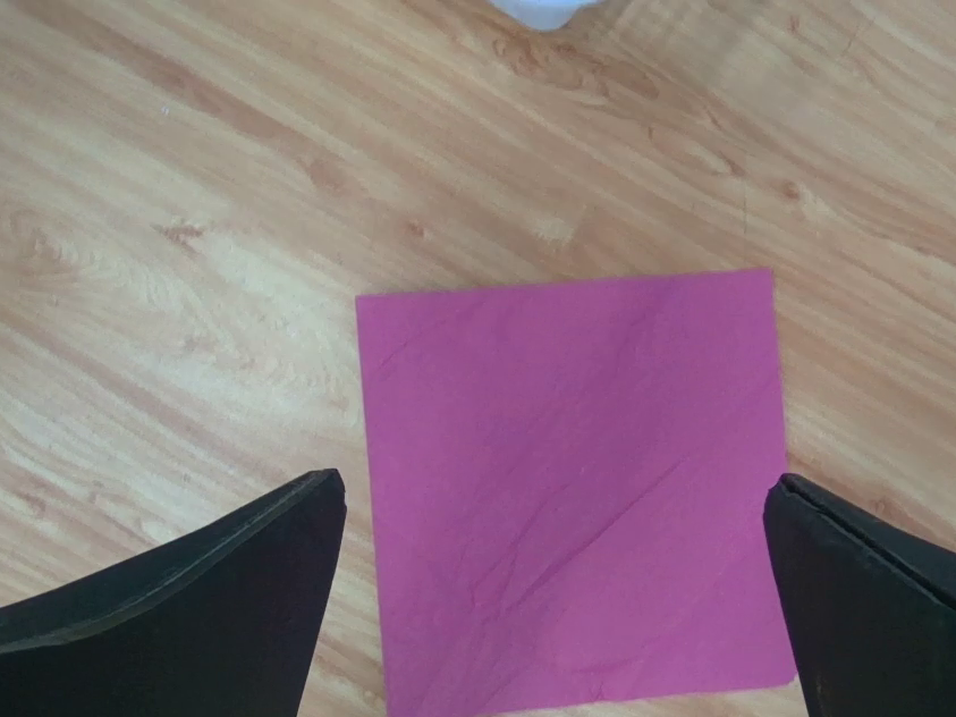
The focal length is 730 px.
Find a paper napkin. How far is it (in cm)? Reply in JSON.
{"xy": [578, 561], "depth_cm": 34.9}
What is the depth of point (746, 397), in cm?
35.3
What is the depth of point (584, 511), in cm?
34.9
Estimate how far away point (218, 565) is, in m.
0.097
